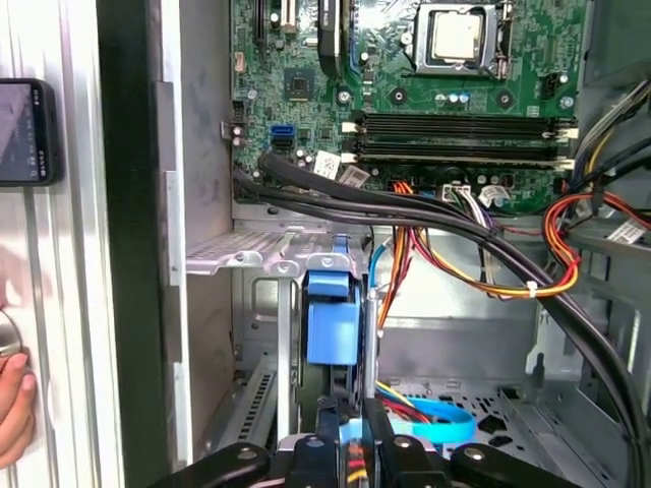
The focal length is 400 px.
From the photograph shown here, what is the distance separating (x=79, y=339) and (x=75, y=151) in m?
0.159

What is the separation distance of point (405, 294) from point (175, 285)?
20.9 centimetres

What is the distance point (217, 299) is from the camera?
28.4 cm

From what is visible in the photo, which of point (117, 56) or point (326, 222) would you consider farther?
point (326, 222)

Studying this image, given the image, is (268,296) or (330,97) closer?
(330,97)

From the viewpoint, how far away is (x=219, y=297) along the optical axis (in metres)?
0.290

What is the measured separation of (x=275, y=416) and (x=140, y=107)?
0.201 m

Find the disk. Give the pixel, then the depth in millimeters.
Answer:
(333,329), 168 millimeters

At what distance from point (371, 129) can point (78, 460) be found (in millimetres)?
385

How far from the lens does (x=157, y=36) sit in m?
0.141

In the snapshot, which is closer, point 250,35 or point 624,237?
point 624,237

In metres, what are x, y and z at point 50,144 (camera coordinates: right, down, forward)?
(-0.213, -0.080, 0.307)

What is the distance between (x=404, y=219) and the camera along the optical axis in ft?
0.764

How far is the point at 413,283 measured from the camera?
1.060ft

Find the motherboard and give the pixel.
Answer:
[427, 92]

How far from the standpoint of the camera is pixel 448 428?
197 millimetres

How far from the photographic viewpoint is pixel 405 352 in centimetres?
33.2

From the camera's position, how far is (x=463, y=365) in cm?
33.2

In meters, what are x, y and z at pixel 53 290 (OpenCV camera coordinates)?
(-0.232, 0.035, 0.339)
